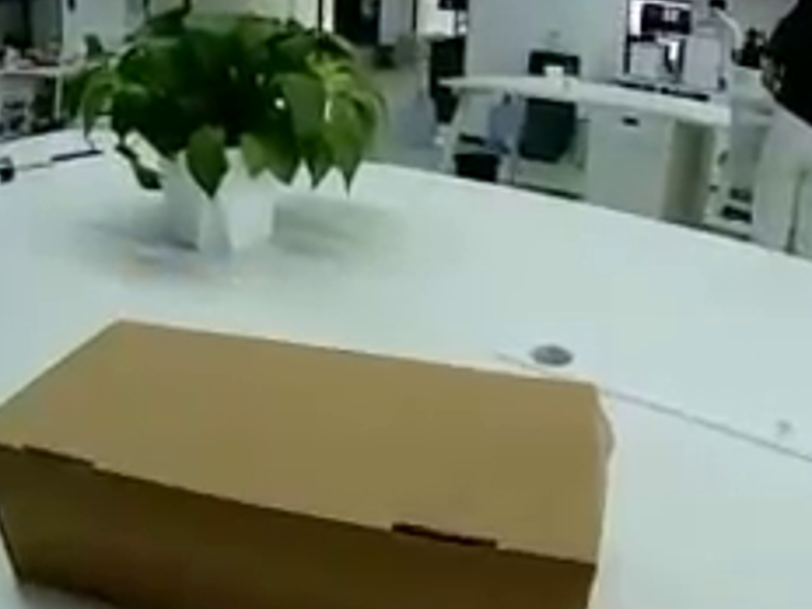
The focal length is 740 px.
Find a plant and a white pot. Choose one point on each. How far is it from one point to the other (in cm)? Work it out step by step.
Plant: pixel (278, 92), depth ≈ 77.1 cm
White pot: pixel (232, 222), depth ≈ 86.5 cm
Offset in the image plane ≈ 14.3 cm
Depth offset = 86.5 - 77.1 = 9.4 cm
Total distance = √(offset in the image plane² + depth offset²) = √(14.3² + 9.4²) = 17.1 cm
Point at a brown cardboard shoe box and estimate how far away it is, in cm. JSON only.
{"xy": [362, 512], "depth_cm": 28.7}
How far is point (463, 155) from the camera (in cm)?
440.8
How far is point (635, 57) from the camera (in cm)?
520.5
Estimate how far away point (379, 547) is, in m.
0.283
